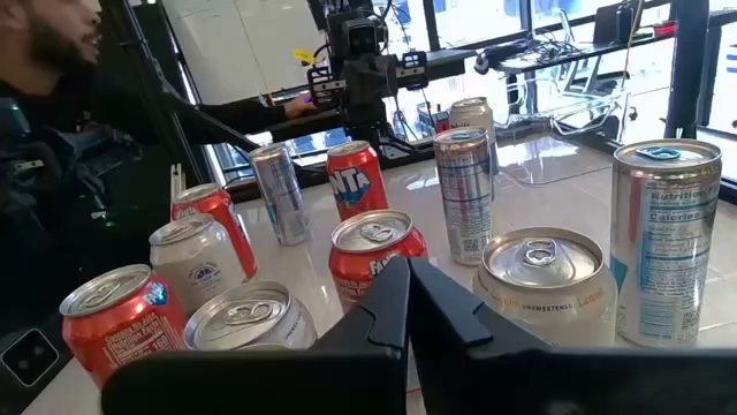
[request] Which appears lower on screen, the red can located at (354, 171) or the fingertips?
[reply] The fingertips are lower in the frame.
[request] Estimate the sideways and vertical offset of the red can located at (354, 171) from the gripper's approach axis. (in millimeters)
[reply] You'd move 37 millimeters left and 61 millimeters down.
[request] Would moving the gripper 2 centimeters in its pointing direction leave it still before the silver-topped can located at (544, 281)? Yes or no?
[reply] yes
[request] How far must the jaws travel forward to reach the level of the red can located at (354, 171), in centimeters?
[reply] 33.5 centimeters.
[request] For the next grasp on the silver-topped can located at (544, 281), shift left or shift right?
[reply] My answer: right.
